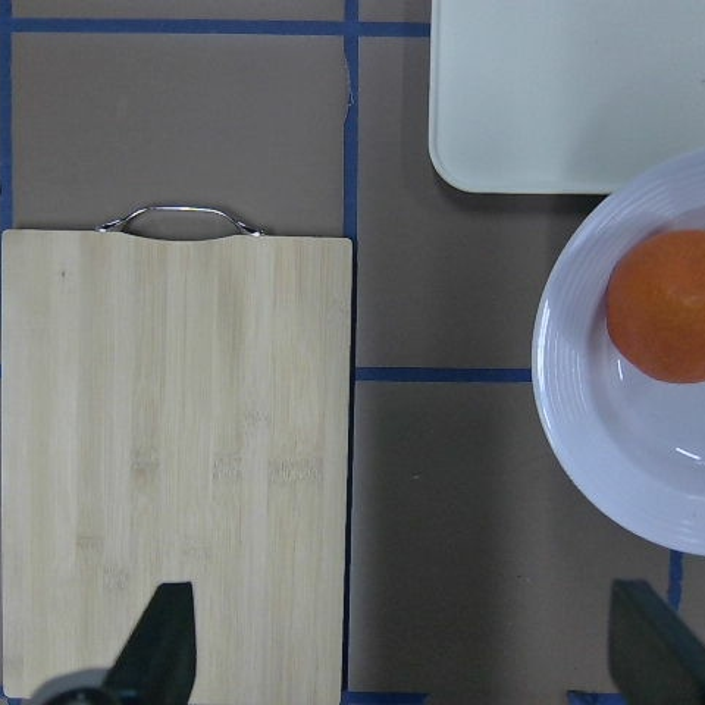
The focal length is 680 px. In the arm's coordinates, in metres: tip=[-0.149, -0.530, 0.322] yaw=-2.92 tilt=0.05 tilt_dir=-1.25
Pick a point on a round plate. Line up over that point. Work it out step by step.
Round plate: at (696, 466)
Where the gripper would land: (363, 409)
Gap right in the picture ~ 0.234 m
Gap up in the picture ~ -0.040 m
Picture right, in the arm's axes = (cos(yaw), sin(yaw)) = (cos(-2.92), sin(-2.92)) = (-0.976, -0.220)
Picture up, in the arm's axes = (-sin(yaw), cos(yaw)) = (0.220, -0.976)
Move = gap right * picture right + gap up * picture up = 0.234 * (-0.976, -0.220) + (-0.040) * (0.220, -0.976) = (-0.237, -0.012) m
Target = tip + move = (-0.149, -0.530) + (-0.237, -0.012) = (-0.386, -0.542) m
Length of the move = sqrt((-0.237)**2 + (-0.012)**2) = 0.237 m
Lined up to begin with (within 0.02 m)? 0.237 >= 0.02, so no
